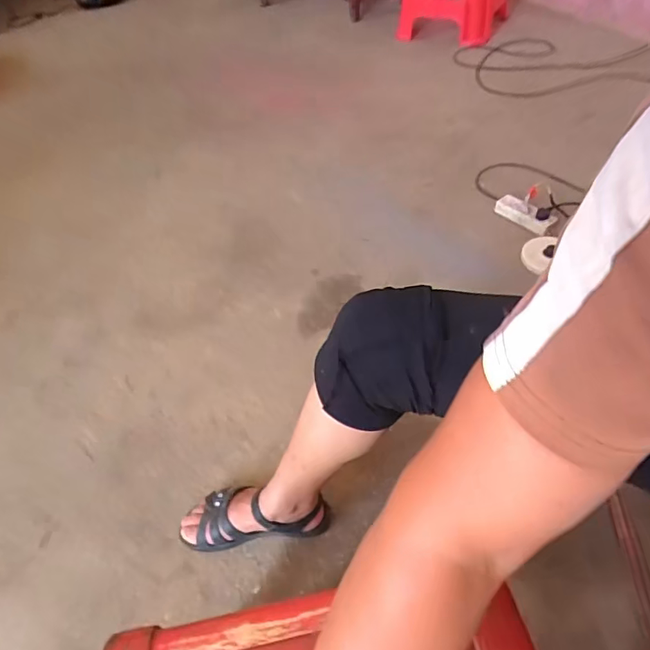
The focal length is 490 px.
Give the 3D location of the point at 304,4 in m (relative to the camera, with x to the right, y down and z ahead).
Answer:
(-0.097, -1.495, 2.269)

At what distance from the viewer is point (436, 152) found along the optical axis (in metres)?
1.373

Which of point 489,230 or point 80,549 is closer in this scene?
point 80,549

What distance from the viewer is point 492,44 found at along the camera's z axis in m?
1.730

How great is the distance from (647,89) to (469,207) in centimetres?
82.1

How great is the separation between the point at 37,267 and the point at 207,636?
46.43 inches

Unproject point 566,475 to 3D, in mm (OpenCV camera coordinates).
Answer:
(113, 71, 229)

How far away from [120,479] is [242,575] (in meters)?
0.282

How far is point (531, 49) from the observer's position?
5.721 feet

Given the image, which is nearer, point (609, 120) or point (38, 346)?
point (38, 346)

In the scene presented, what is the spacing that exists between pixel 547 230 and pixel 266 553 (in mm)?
907

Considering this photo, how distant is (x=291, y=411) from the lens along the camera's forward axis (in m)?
0.913

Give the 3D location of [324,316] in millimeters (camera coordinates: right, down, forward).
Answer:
(-2, -17, 1051)

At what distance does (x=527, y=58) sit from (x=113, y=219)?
1.482 meters

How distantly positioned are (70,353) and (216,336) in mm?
310

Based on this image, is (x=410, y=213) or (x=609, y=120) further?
(x=609, y=120)

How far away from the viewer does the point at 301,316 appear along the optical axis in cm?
106.0

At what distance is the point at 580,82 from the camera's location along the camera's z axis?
1.534 meters

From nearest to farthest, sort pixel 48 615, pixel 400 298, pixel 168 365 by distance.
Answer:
pixel 400 298 < pixel 48 615 < pixel 168 365

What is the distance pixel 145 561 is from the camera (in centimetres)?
76.4

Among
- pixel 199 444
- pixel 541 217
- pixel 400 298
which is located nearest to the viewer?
pixel 400 298

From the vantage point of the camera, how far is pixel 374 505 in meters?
0.775

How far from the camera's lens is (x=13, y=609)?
2.414 feet
